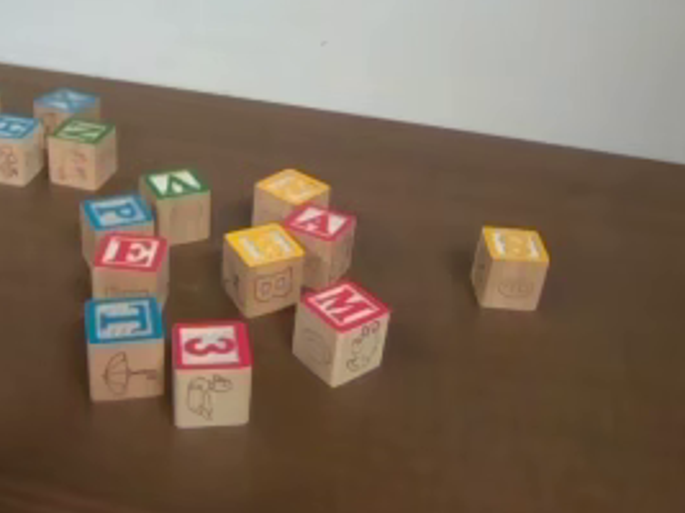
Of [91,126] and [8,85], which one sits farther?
[8,85]

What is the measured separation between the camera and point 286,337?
1.290 ft

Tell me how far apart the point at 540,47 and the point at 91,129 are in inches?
12.35

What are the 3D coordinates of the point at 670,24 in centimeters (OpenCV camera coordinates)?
(22.4, -15.9, 56.6)

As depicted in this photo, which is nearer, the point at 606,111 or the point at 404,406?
the point at 404,406

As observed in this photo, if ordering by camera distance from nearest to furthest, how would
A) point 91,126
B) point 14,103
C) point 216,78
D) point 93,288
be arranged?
1. point 93,288
2. point 91,126
3. point 14,103
4. point 216,78

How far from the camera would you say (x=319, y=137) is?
588mm

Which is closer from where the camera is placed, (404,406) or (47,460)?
(47,460)

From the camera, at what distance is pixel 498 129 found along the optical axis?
0.621 m

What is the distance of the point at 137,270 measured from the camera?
37.3cm

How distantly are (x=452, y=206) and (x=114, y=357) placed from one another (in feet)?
0.847

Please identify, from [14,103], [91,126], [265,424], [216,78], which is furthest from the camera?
[216,78]

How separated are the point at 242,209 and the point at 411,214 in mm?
102

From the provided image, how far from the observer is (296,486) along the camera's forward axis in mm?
319

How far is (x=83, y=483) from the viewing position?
30.8 centimetres

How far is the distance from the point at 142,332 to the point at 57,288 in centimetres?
8.9

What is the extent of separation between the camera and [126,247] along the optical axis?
0.383 m

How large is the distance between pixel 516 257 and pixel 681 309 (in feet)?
0.342

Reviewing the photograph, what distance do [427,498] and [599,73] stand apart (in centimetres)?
37.9

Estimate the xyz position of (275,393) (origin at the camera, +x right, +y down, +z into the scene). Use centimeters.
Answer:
(-2.9, 5.8, 36.0)

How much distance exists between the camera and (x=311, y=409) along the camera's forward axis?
1.166 feet

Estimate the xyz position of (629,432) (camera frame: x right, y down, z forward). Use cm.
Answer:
(12.4, 7.5, 36.8)

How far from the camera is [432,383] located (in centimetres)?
37.8
